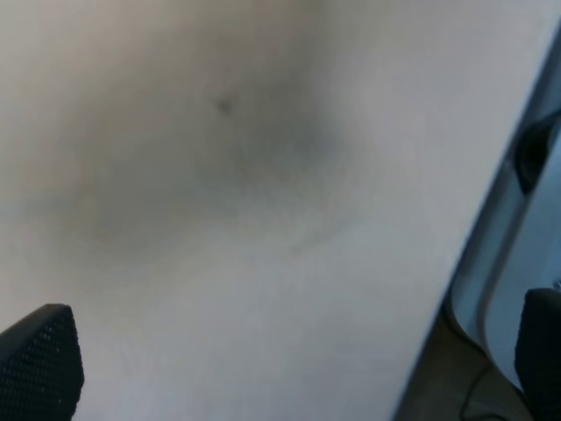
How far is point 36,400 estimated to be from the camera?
0.332ft

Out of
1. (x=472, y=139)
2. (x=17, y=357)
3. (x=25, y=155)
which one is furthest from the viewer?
(x=25, y=155)

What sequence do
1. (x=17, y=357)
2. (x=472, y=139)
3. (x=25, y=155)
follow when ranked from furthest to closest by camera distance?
(x=25, y=155) → (x=472, y=139) → (x=17, y=357)

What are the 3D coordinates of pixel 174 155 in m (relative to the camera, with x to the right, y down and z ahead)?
(-0.067, -0.035, 0.334)

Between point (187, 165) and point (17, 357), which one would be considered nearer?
point (17, 357)

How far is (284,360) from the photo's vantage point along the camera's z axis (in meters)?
0.325

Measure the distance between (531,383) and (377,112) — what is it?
0.228 metres

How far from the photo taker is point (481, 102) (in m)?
0.315

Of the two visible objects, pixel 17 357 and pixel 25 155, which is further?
pixel 25 155

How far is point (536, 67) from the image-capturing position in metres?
0.314

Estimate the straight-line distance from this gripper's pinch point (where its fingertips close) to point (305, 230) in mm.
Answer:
206

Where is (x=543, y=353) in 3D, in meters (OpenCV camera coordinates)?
(0.053, 0.029, 0.109)

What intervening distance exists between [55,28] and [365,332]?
0.271 m

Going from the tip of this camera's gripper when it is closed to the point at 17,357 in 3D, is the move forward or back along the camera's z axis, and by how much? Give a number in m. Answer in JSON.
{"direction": "back", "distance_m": 0.025}

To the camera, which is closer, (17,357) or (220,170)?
(17,357)

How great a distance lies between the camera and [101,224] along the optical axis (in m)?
0.338

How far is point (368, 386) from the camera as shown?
0.320 meters

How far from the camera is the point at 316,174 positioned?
0.324 meters

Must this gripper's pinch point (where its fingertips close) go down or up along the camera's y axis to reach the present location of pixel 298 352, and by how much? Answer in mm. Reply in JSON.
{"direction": "down", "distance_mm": 57}

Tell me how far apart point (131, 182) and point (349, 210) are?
13.7cm

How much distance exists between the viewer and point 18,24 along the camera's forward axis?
34.5cm

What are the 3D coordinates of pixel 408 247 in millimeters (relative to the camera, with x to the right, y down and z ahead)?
(74, 21, 319)

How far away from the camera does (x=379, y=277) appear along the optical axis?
320 millimetres

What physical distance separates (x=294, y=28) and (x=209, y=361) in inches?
8.28

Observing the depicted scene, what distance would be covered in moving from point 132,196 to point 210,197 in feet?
0.163

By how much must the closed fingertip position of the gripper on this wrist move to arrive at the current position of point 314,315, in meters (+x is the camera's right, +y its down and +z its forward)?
(0.015, 0.035, 0.203)

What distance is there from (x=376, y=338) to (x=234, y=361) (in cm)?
8.7
